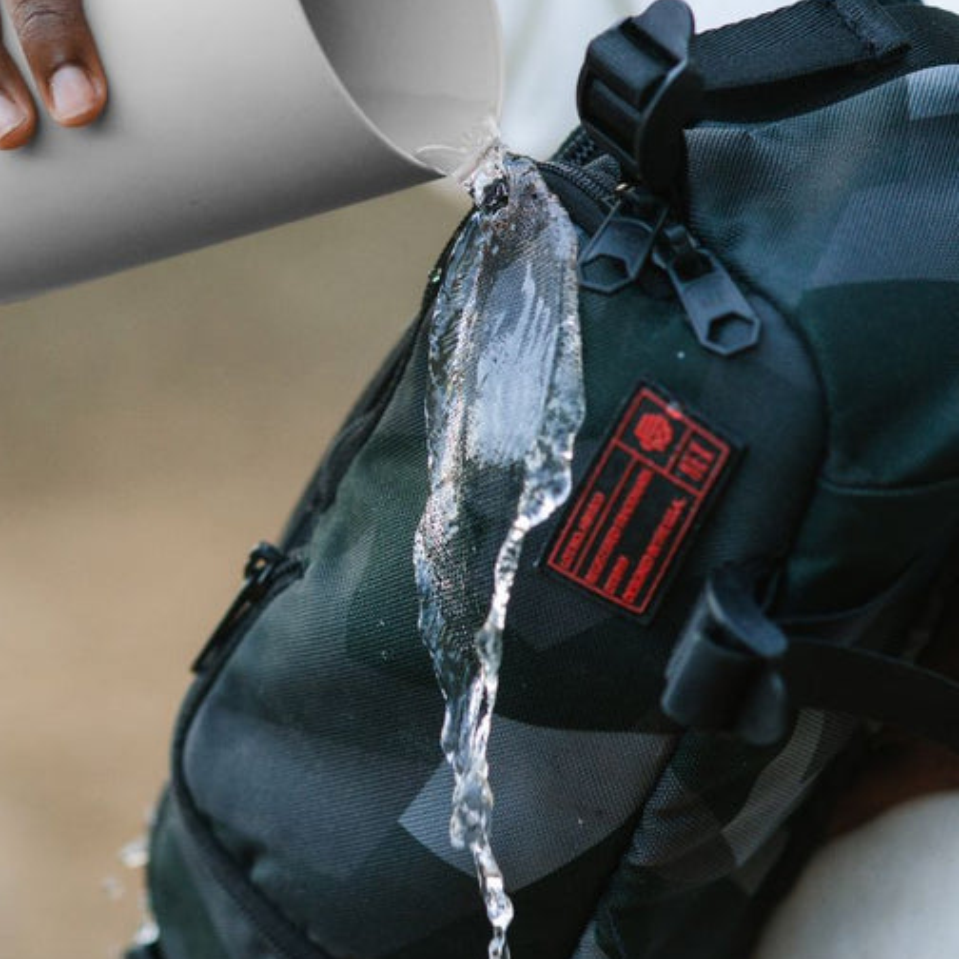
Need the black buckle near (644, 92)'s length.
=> Around 1.9in
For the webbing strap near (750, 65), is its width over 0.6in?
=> Yes
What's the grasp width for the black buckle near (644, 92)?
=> Around 1.3in
